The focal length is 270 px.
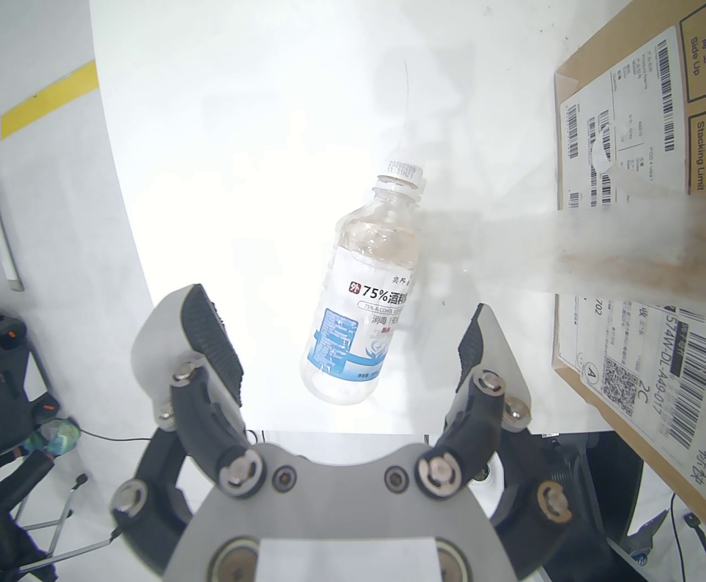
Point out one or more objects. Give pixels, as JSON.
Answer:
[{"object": "clear bottle", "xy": [375, 258]}]

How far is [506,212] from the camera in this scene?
0.663 feet

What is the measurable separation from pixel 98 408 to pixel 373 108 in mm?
1788

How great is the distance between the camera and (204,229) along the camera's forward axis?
24.7cm

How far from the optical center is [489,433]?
0.074 meters

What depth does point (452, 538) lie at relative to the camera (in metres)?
0.045

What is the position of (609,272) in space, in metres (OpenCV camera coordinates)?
(0.160, -0.013, 0.150)

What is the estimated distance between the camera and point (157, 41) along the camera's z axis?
8.19 inches

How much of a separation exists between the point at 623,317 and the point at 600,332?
2.4 cm

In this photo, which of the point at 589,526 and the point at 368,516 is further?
the point at 589,526

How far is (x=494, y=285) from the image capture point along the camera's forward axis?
0.218 m

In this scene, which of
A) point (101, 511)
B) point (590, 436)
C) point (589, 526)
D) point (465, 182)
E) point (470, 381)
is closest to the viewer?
point (470, 381)

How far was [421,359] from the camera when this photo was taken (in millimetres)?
246

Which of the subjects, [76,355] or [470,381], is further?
[76,355]

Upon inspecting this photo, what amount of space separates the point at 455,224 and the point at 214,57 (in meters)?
0.242

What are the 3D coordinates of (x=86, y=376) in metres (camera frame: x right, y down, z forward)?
(-1.247, 0.404, 1.204)

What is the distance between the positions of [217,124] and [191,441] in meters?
0.249

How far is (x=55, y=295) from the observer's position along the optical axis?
111.2cm
